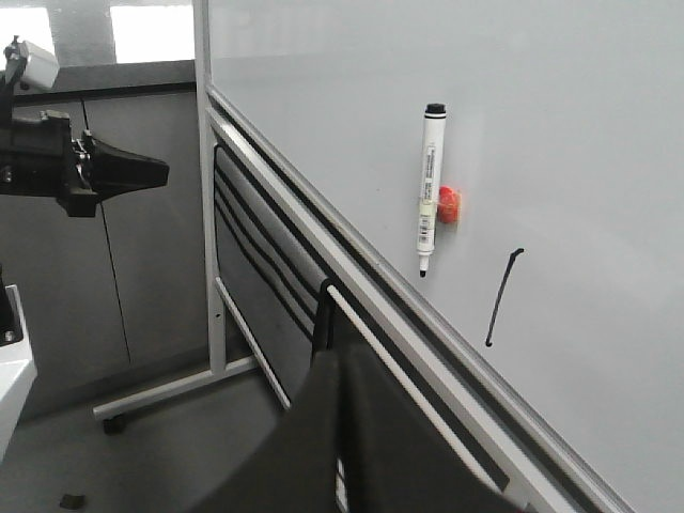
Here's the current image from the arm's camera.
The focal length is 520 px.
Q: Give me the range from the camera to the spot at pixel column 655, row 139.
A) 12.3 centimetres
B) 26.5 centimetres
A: B
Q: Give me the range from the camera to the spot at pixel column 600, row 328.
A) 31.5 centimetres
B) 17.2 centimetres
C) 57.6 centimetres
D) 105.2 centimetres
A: A
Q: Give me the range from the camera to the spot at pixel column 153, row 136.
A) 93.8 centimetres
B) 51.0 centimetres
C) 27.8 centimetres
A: A
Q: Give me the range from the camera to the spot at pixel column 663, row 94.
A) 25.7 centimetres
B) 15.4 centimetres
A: A
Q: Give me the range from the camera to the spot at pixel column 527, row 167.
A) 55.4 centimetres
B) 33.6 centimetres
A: B
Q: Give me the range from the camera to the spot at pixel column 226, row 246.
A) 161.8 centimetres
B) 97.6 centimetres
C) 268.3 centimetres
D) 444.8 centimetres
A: B
